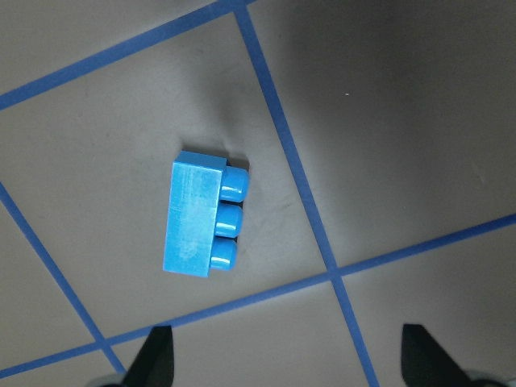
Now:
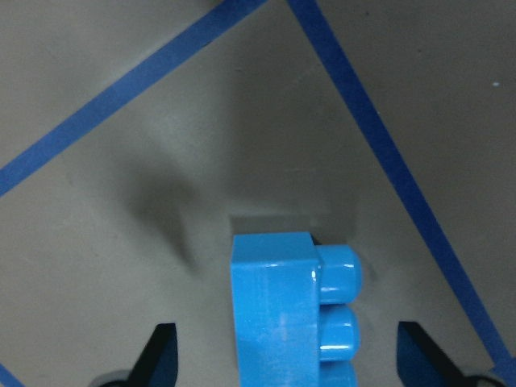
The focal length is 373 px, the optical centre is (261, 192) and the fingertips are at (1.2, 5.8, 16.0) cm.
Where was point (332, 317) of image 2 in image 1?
[227, 209]
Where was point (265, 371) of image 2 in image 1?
[182, 231]
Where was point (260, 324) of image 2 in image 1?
[184, 201]
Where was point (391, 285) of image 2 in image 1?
[270, 203]
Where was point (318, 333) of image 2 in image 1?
[217, 215]
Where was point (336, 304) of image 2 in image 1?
[231, 201]
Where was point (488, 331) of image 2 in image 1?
[325, 246]
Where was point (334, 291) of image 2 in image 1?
[230, 191]
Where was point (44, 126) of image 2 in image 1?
[79, 56]
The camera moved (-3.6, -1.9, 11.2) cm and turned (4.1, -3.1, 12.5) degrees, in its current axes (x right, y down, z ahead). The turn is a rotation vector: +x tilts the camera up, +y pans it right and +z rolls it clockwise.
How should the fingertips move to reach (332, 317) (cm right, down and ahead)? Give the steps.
In image 1: (227, 209)
Lens distortion: small
Without the rotation = (227, 209) rotated by (-4.1, 3.1, -12.5) degrees = (254, 240)
Parallax in x = 254 - 332 = -78 px
Pixels from centre = 254 - 261 = -7 px
Depth = (focal length * move right - pixels from centre * move ahead) / parallax = (373 * (-3.6) - (-7) * 11.2) / (-78) = (-1342.8 - (-78.4)) / (-78) = -1264.4 / (-78) = 16.2 cm
Right of the camera = (x - centre x) * depth / focal length = (332 - 261) * 16.2 / 373 = 3.1 cm
Down from the camera = (y - centre y) * depth / focal length = (317 - 192) * 16.2 / 373 = 5.4 cm
From the fingertips = (right, down, depth) - fingertips = (3.1, 5.4, 16.2) - (1.2, 5.8, 16.0) = (1.9, -0.4, 0.2) cm
Is that point where the fingertips would close? yes
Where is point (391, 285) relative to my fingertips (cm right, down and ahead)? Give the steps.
In image 1: (270, 203)
Lens distortion: small
Without the rotation = (270, 203) rotated by (-4.1, 3.1, -12.5) degrees = (295, 225)
Parallax in x = 295 - 391 = -96 px
Pixels from centre = 295 - 261 = 34 px
Depth = (focal length * move right - pixels from centre * move ahead) / parallax = (373 * (-3.6) - 34 * 11.2) / (-96) = (-1342.8 - 380.8) / (-96) = -1723.6 / (-96) = 18.0 cm
Right of the camera = (x - centre x) * depth / focal length = (391 - 261) * 18.0 / 373 = 6.3 cm
Down from the camera = (y - centre y) * depth / focal length = (285 - 192) * 18.0 / 373 = 4.5 cm
From the fingertips = (right, down, depth) - fingertips = (6.3, 4.5, 18.0) - (1.2, 5.8, 16.0) = (5.1, -1.3, 2.0) cm
Is that point where the fingertips would close? no
